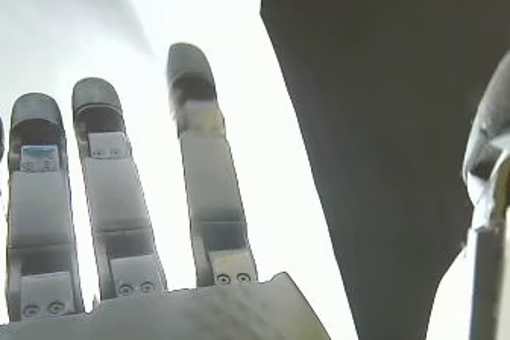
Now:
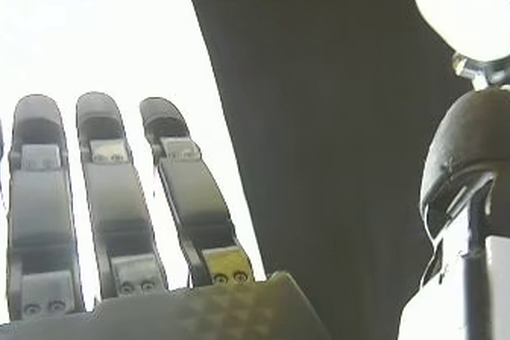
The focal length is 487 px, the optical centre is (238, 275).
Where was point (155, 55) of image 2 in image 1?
[234, 115]
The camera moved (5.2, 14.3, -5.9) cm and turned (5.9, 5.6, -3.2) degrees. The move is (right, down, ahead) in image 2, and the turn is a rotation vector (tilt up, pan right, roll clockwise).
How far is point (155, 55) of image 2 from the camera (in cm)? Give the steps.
Same point in image 1: (234, 115)
Lens distortion: small
With the camera's turn undone = (234, 115) rotated by (-5.9, -5.6, 3.2) degrees = (194, 167)
Disparity in y = 167 − 55 = 112 px
Pixels from centre = 167 − 275 = -108 px
Depth = (focal length × move down − pixels from centre × move ahead) ÷ disparity = (487 × 14.3 − (-108) × (-5.9)) ÷ 112 = (6964.1 − 637.2) ÷ 112 = 6326.9 ÷ 112 = 56.5 cm
